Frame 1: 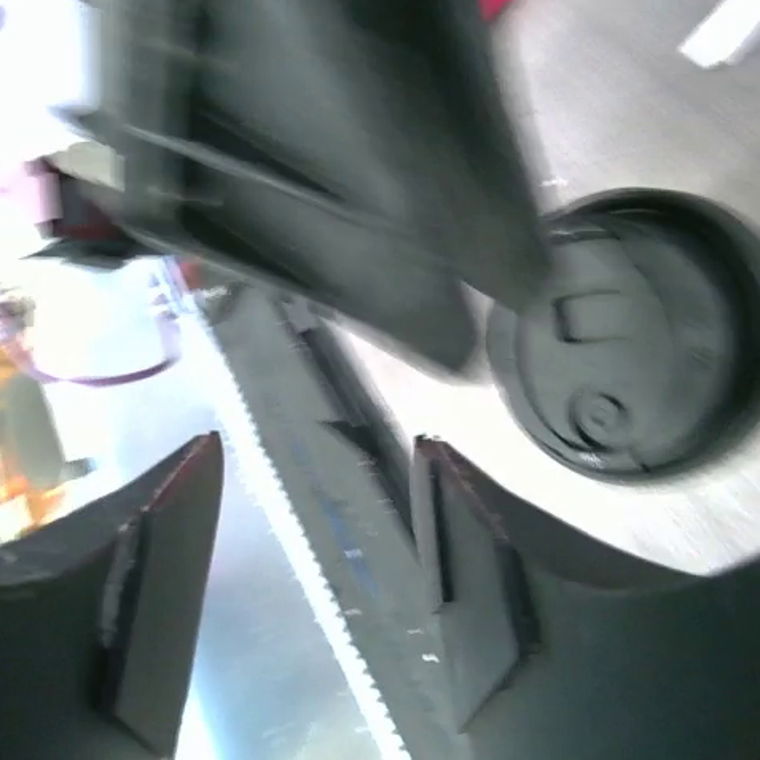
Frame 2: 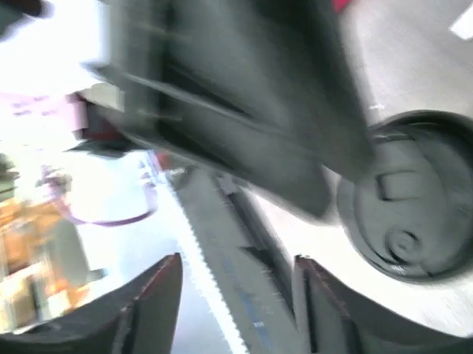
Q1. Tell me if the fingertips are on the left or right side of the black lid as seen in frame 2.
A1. Left

